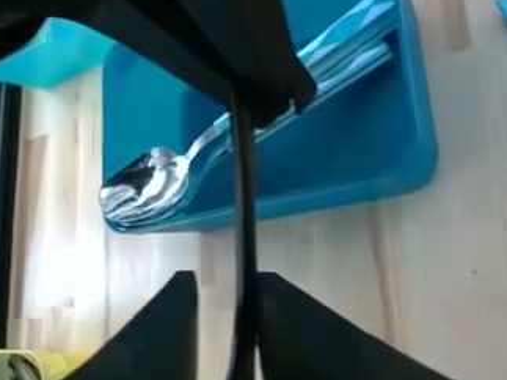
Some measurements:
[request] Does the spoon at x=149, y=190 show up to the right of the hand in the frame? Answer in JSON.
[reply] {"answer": false}
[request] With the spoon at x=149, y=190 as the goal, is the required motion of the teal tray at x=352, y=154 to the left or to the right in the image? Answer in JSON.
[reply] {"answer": "left"}
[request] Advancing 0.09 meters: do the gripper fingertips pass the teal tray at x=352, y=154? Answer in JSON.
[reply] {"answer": false}
